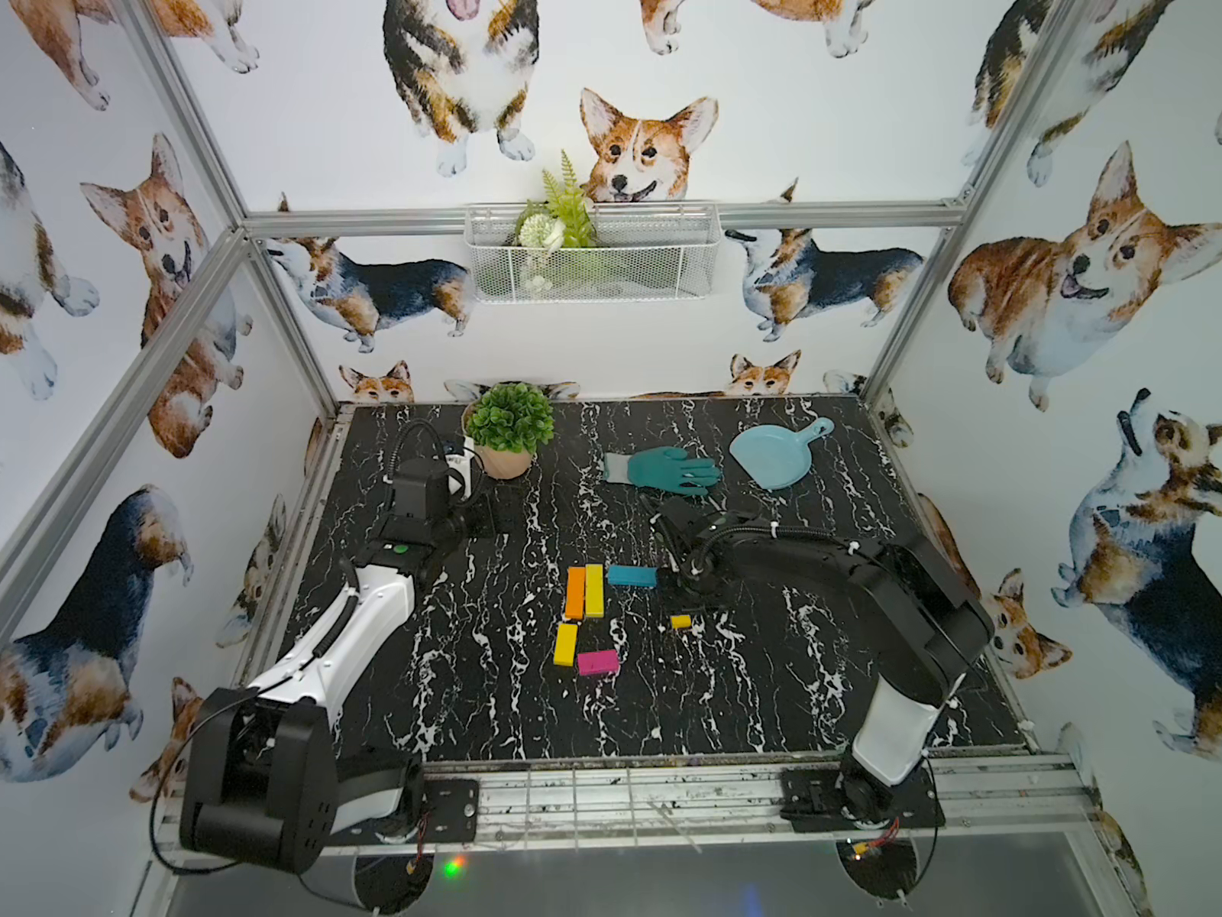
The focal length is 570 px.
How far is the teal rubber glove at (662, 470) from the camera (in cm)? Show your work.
Opposite edges: (603, 465), (721, 474)
Physical span ≈ 22.9 cm
Span in the image = sqrt((721 - 603)^2 + (474 - 465)^2) = 118 px
Depth = focal length * physical span / span in the image = 570 * 22.9 / 118 = 110.6 cm
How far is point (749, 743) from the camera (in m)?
0.81
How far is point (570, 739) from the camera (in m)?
0.81
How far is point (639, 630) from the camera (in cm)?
91.4
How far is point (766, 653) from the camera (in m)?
0.89
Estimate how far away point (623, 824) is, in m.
0.75
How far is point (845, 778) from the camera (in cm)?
69.7
